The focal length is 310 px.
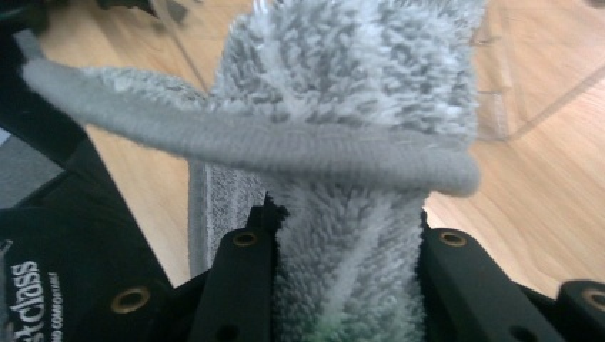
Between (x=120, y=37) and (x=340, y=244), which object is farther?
(x=120, y=37)

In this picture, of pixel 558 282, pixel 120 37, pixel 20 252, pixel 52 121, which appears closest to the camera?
pixel 558 282

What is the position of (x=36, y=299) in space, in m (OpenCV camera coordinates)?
(-0.215, 0.105, 0.249)

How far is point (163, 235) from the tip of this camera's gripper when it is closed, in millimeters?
187

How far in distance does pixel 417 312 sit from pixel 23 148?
4.272ft

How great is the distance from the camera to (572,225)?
23.0 cm

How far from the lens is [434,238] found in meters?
0.074

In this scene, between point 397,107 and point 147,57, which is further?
point 147,57

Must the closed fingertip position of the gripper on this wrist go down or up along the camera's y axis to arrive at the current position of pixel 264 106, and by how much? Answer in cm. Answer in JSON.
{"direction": "up", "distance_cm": 2.1}

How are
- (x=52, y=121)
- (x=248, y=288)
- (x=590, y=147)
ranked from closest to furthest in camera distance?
(x=248, y=288), (x=590, y=147), (x=52, y=121)

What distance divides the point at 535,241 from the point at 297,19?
25.2cm

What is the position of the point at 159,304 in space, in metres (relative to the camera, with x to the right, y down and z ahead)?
(-0.026, 0.024, 0.056)

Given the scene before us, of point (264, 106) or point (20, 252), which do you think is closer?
point (264, 106)

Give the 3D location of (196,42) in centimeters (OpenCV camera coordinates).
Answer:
(-10.5, -12.8, 30.8)

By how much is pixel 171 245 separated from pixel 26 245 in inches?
6.26

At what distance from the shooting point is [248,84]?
7.1 centimetres

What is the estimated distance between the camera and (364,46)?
6.5 centimetres

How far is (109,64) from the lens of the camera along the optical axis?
12.14 inches

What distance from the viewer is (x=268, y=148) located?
0.223 ft

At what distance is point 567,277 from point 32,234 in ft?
1.501

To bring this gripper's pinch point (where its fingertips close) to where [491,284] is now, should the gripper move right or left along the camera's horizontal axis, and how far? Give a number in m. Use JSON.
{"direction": "right", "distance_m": 0.027}

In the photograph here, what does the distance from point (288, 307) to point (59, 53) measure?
15.03 inches

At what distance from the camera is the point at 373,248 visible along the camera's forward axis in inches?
2.62

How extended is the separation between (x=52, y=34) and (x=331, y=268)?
0.410 metres

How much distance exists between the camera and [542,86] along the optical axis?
271 millimetres

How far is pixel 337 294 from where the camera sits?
0.215 ft

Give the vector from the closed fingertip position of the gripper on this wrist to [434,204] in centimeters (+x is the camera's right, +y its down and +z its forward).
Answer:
(9.5, 2.0, 12.9)
